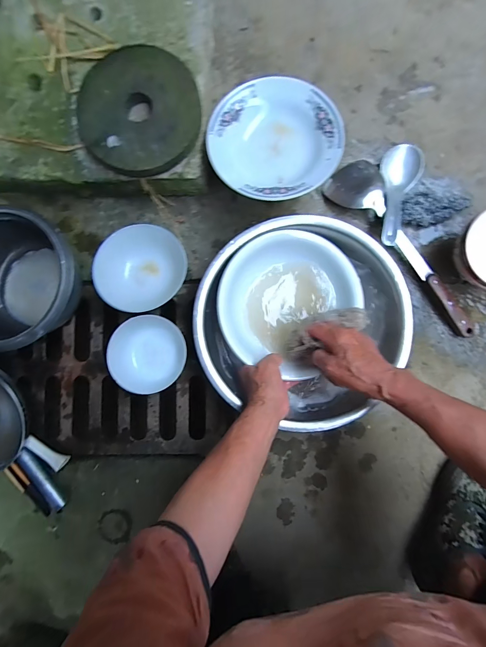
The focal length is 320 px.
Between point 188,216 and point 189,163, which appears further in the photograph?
point 188,216

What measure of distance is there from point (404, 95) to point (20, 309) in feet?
2.62

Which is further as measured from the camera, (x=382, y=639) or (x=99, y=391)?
(x=99, y=391)

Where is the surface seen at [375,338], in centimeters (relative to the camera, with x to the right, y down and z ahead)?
(21.3, 2.4, 51.1)

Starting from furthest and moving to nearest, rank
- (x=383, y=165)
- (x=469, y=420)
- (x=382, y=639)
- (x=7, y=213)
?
(x=383, y=165), (x=7, y=213), (x=469, y=420), (x=382, y=639)

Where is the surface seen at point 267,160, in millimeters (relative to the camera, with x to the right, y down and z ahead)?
(38, -250, 486)

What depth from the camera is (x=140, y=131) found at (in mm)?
493

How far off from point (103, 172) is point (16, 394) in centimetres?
38.2

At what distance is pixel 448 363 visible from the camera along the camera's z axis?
547 mm

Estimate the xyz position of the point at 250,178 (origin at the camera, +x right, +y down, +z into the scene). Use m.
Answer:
(0.012, -0.219, 0.479)

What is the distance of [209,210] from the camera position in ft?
1.89

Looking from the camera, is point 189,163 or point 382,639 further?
point 189,163

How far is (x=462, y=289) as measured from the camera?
0.55 m

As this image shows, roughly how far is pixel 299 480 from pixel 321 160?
1.708ft

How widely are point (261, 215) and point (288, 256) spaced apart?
0.355ft

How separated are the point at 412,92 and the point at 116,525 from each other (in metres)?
0.94

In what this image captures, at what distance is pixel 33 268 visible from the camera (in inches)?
22.82

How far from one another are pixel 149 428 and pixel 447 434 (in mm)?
448

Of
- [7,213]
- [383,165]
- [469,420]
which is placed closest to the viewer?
[469,420]

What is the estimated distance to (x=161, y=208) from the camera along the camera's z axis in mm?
576

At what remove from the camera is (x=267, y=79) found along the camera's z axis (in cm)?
48.7

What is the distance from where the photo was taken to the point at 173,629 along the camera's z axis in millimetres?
228

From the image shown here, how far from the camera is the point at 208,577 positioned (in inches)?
11.51
